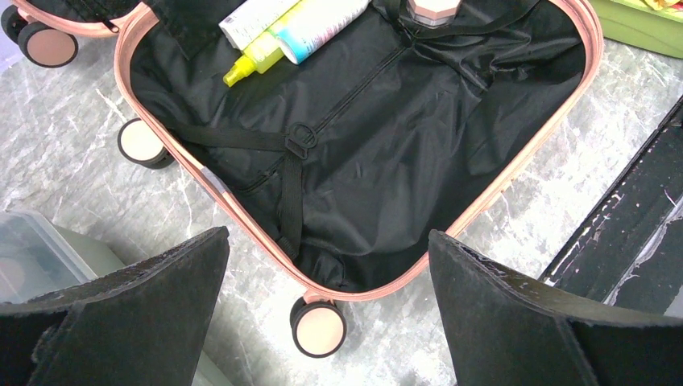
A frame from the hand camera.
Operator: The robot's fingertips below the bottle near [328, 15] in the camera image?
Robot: Yes.
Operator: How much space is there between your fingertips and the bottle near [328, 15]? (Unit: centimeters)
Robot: Estimated at 37.8 cm.
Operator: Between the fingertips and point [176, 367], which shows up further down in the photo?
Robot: Point [176, 367] is further down in the photo.
